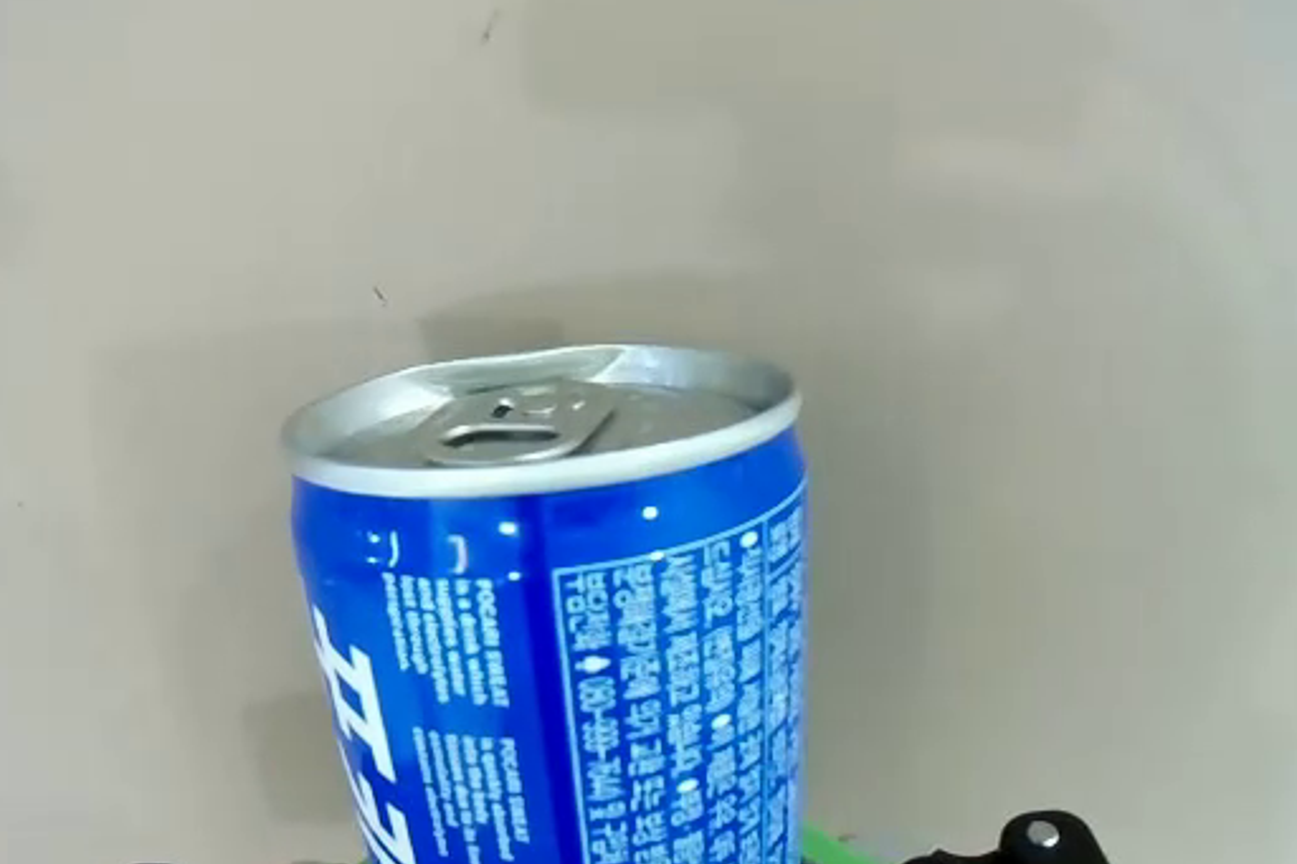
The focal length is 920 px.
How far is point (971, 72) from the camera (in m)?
0.110
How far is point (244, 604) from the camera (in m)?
0.142
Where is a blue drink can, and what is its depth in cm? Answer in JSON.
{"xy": [550, 543], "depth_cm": 7.3}
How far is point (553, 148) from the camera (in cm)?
11.5
